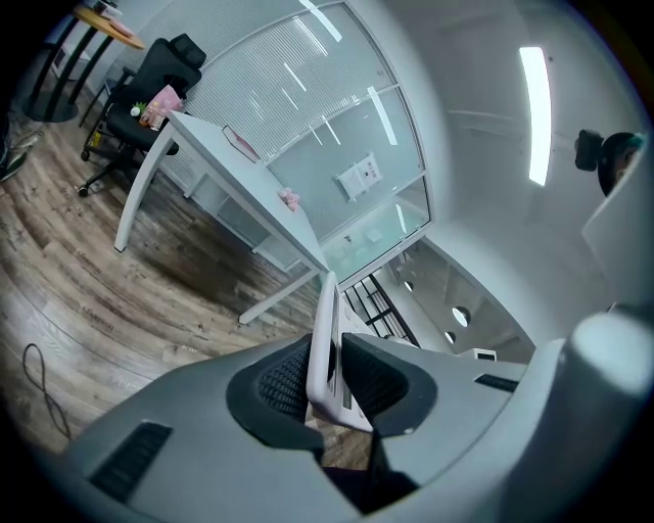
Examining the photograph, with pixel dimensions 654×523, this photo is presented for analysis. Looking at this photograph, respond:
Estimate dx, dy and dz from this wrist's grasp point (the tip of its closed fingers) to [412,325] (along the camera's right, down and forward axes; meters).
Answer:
(3.504, 2.607, 5.472)

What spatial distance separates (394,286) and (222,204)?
6.580m

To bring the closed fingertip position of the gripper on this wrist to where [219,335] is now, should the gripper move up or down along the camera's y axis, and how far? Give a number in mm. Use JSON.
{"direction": "down", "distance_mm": 426}

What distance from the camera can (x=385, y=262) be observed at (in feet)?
8.691

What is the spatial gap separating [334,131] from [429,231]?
2460 millimetres

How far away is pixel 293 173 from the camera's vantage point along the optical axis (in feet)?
4.687

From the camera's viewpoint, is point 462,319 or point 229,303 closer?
point 229,303

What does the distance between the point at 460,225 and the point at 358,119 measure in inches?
103.58

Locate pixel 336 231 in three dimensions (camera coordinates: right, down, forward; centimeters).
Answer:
(13.3, -38.3, 199.1)

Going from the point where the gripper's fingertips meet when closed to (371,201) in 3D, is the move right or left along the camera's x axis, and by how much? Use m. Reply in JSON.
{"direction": "right", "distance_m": 0.567}

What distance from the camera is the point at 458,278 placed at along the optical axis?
3.811 meters

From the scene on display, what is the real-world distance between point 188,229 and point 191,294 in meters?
0.610

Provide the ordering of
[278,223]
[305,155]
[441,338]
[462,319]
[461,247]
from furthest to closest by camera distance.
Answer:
[441,338]
[462,319]
[461,247]
[305,155]
[278,223]

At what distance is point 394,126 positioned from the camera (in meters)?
1.330

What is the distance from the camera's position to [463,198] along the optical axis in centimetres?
225.0

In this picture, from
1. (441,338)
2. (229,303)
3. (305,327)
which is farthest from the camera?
(441,338)

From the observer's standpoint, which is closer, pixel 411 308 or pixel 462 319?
pixel 462 319

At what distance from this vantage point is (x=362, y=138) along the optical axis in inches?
53.70

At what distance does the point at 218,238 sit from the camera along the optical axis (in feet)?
4.353

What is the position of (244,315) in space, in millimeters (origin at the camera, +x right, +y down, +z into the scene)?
(-595, 398, 1014)

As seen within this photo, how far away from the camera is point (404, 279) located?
588.2cm

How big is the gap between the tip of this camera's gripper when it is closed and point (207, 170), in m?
0.686

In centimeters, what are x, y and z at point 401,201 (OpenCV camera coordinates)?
(113.6, -89.9, 213.7)

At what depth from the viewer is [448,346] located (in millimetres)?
4537

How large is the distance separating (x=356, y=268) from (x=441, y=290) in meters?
4.233

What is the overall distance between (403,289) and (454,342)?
9.807 feet

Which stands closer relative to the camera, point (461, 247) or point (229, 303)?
point (229, 303)
